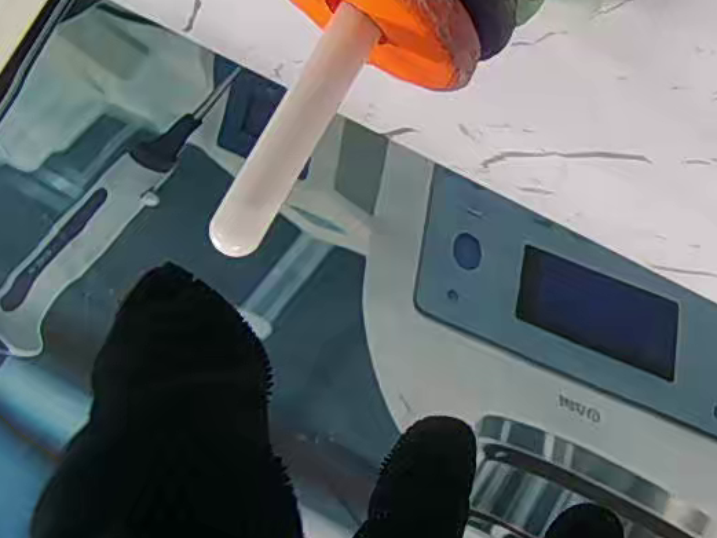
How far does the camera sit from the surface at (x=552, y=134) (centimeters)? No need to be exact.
28 cm.
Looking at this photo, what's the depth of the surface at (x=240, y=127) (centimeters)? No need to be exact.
68 cm.
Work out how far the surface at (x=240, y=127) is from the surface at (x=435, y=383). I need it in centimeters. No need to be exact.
28 cm.
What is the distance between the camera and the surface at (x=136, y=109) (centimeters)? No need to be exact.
71 cm.
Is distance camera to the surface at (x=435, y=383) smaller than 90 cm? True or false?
True.
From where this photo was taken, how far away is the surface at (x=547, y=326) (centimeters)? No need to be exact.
55 cm.
